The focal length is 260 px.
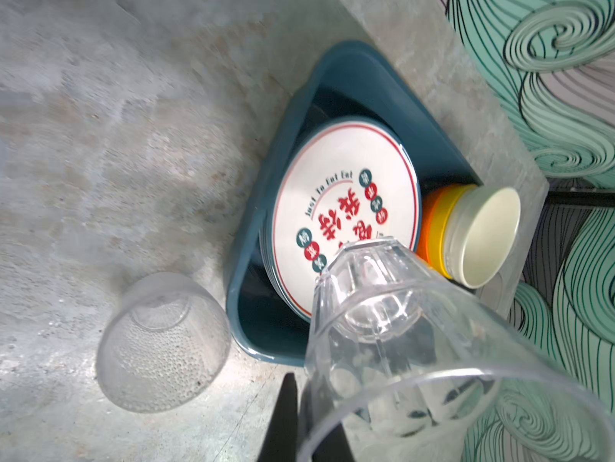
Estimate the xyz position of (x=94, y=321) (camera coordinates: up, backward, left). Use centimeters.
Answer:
(-6.5, -19.4, 16.5)

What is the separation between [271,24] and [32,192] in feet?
0.729

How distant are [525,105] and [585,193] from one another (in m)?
0.359

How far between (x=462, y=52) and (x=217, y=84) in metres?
0.378

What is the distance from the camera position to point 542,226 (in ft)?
2.362

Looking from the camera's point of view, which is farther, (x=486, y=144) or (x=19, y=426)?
(x=486, y=144)

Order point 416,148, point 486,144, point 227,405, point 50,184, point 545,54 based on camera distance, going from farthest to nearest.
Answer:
point 486,144, point 545,54, point 416,148, point 227,405, point 50,184

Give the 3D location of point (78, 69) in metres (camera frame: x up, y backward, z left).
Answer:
(0.100, -0.171, 0.153)

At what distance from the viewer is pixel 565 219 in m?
0.690

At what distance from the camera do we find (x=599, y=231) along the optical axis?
640 mm

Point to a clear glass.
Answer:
(397,332)

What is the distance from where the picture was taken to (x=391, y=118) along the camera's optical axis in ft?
0.888

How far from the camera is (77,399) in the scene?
0.639 ft

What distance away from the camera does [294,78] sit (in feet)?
0.836

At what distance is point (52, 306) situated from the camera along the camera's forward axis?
17.9 centimetres

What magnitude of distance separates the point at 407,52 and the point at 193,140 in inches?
11.30

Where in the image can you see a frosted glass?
(163,340)

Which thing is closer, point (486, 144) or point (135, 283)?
point (135, 283)

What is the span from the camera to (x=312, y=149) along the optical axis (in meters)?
0.232
